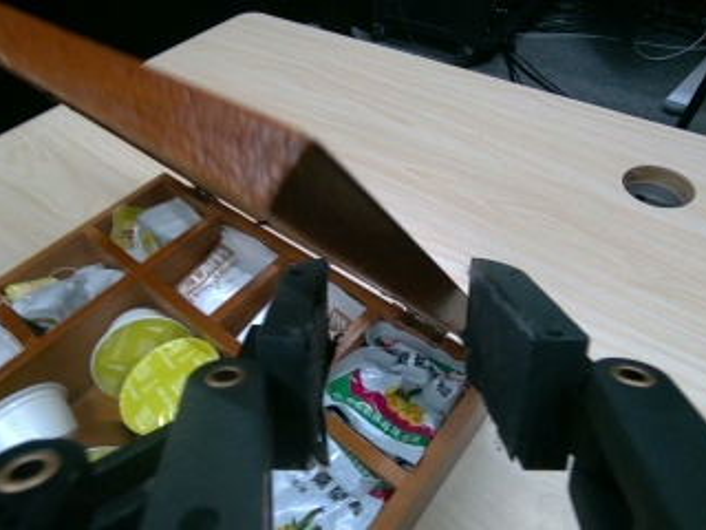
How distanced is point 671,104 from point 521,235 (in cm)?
145.7

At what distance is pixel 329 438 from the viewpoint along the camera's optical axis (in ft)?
0.663

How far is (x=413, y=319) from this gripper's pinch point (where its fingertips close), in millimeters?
128

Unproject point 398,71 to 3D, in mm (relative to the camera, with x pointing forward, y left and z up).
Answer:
(503, -48, 203)

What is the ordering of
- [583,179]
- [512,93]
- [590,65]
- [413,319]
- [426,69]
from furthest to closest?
[590,65]
[426,69]
[512,93]
[583,179]
[413,319]

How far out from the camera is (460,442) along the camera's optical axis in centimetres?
21.2

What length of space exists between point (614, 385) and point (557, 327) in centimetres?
1.1

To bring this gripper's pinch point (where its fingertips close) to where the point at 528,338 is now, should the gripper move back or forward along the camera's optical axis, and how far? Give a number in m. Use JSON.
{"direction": "back", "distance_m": 0.042}

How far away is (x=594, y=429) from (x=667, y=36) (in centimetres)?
218.0

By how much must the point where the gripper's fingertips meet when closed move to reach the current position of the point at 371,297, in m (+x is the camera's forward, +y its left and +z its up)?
(0.133, 0.000, -0.010)

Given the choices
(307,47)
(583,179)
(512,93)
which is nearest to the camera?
(583,179)

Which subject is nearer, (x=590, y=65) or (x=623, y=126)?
(x=623, y=126)

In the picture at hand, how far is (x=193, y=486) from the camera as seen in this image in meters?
0.049

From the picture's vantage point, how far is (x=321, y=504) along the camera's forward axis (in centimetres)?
19.4

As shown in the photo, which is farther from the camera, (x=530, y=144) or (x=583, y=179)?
(x=530, y=144)

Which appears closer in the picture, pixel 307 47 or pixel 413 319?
pixel 413 319

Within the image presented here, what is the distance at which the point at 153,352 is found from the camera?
25.4 cm

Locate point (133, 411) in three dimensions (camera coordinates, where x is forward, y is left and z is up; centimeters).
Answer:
(23.1, 10.6, -7.1)

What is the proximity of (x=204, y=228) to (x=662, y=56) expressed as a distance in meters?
1.921

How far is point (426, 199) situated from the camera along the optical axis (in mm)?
369

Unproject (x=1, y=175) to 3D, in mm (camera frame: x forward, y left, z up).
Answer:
(439, 323, 82)

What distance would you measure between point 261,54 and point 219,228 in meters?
0.338

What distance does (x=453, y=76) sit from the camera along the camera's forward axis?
0.490m

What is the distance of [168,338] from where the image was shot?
26.0cm

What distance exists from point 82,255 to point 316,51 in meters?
0.365

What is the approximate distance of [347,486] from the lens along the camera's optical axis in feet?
0.643

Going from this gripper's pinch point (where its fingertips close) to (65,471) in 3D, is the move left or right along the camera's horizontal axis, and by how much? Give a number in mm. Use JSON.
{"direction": "left", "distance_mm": 43}
